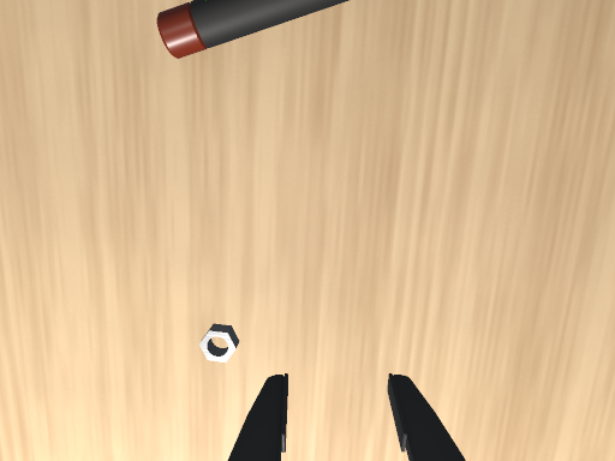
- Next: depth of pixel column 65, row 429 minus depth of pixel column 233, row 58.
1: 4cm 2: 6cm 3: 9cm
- 1
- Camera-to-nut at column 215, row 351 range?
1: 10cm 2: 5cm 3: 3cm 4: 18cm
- 4
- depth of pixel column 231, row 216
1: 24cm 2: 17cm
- 2
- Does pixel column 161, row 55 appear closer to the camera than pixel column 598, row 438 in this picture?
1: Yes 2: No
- 1
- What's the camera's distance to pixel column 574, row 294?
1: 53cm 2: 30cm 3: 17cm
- 3
